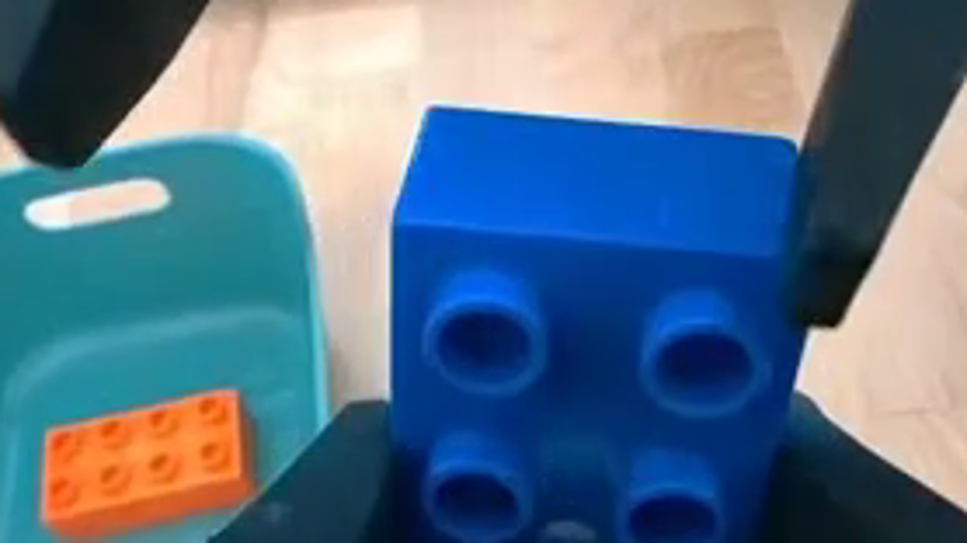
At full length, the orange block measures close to 6.6 centimetres.
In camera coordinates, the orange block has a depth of 34.3 centimetres.
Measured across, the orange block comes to 3.6 centimetres.
